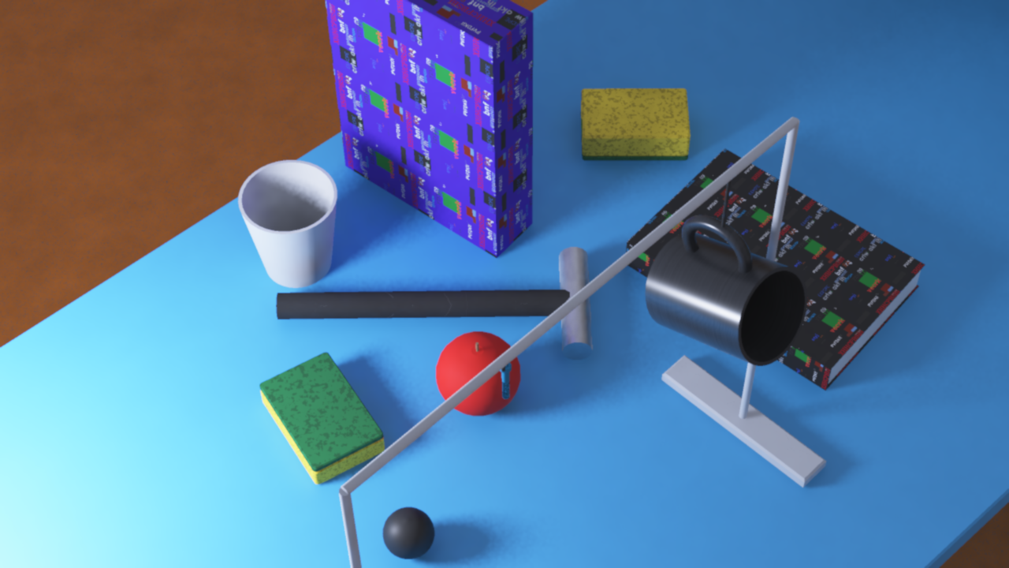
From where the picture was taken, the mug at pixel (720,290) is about 1.23m away.
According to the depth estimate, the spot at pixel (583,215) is 1.65m from the camera.
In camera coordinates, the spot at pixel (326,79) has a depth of 2.65m.
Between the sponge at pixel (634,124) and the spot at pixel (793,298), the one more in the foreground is the spot at pixel (793,298).
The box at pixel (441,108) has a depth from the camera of 1.51m.
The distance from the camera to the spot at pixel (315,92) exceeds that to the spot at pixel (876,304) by 1.09m.
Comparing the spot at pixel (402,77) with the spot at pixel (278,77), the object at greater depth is the spot at pixel (278,77).
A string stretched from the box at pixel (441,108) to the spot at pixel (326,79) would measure 1.17m.
